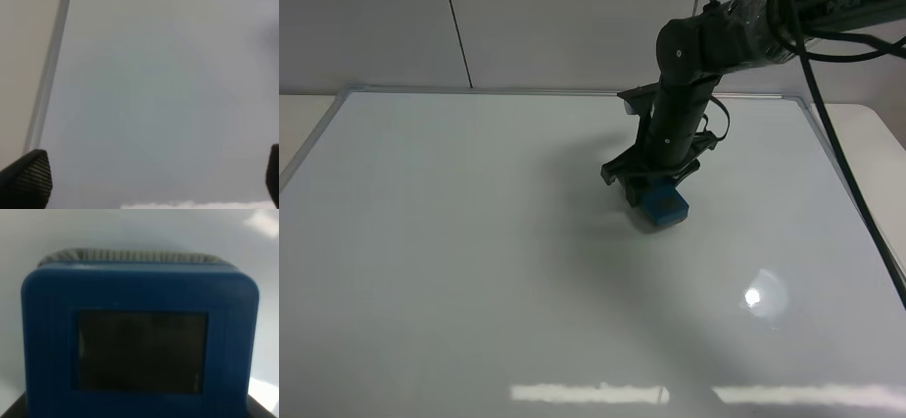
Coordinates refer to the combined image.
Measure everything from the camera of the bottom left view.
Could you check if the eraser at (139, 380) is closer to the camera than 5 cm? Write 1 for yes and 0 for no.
0
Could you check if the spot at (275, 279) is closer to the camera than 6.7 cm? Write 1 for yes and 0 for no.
0
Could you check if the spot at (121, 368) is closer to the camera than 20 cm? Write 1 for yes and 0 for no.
1
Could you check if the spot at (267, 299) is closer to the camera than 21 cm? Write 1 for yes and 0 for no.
1
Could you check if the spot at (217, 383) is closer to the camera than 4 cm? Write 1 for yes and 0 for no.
0
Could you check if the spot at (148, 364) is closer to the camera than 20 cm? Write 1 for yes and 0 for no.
1
